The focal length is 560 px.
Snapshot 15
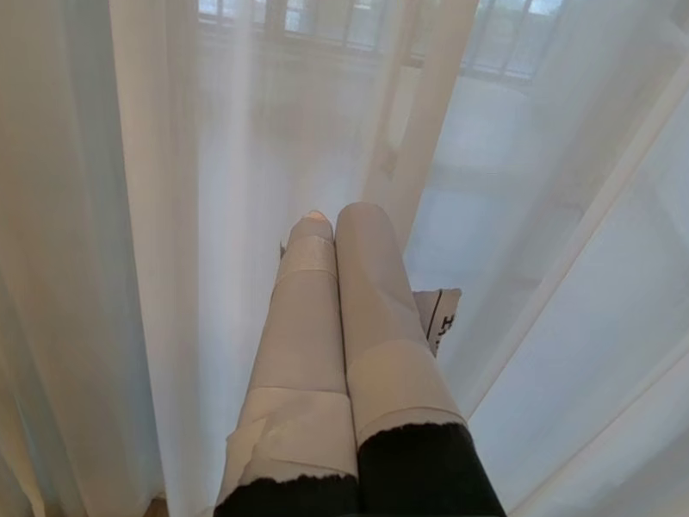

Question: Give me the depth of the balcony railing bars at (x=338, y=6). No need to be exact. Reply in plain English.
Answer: It's roughly 0.41 m from the lens.

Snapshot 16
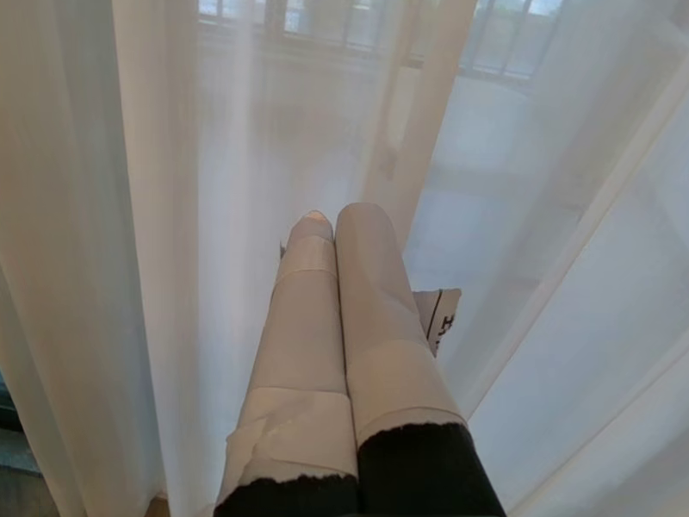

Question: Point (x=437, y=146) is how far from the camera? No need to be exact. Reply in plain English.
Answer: Around 0.49 m.

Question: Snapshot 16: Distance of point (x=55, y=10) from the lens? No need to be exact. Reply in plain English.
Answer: Roughly 0.39 m.

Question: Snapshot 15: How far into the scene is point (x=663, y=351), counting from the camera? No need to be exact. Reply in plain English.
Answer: 0.64 m from the camera.

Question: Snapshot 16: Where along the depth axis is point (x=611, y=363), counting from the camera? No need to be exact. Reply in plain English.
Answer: Close to 0.66 m.

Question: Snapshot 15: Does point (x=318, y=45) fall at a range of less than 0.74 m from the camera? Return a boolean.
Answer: True

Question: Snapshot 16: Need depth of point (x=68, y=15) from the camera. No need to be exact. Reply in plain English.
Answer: 0.40 m, roughly.

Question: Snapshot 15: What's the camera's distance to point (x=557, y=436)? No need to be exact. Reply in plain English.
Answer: That's 0.77 m.

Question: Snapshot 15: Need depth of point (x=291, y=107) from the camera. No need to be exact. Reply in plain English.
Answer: Its depth is about 0.47 m.

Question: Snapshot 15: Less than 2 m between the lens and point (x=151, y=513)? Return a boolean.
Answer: True

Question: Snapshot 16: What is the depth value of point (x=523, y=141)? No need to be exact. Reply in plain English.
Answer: That's 0.48 m.

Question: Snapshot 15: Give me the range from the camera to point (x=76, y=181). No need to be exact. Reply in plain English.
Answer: Roughly 0.48 m from the viewpoint.

